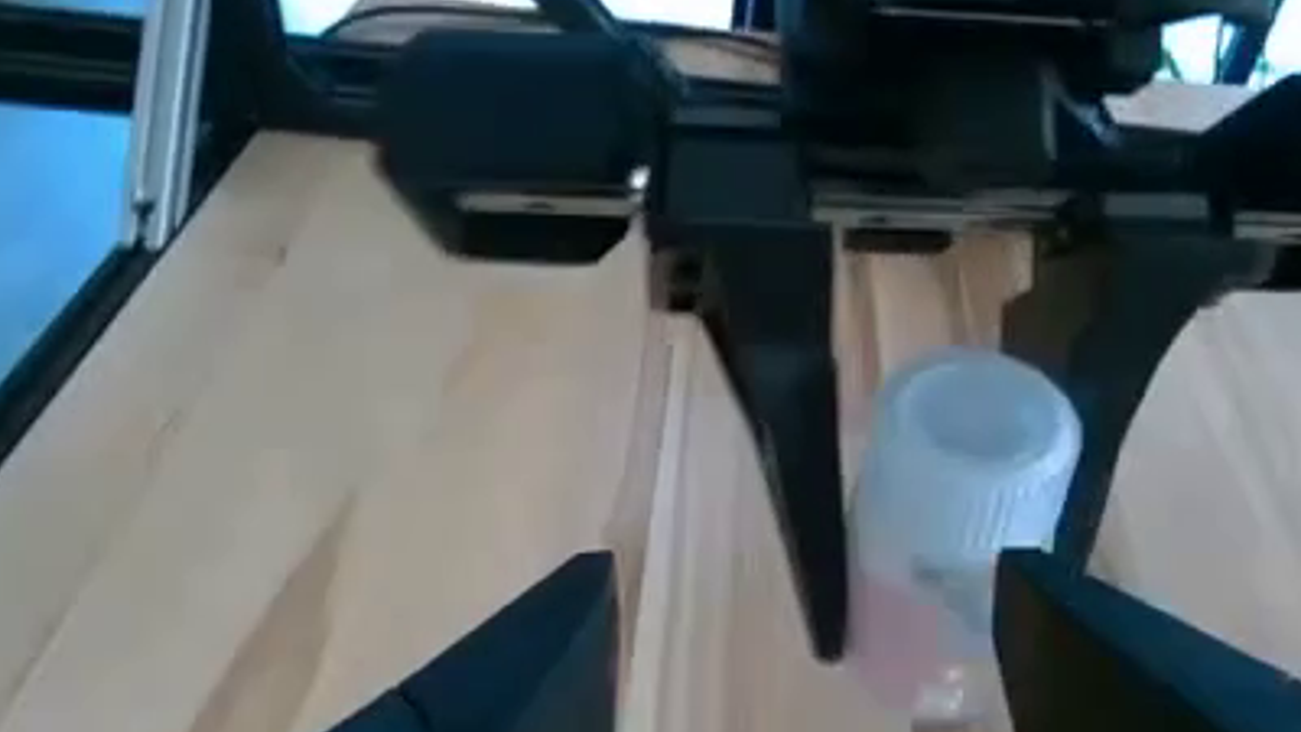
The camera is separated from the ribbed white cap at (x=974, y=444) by 17.2 cm.
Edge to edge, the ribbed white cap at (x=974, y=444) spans 3.2 cm.
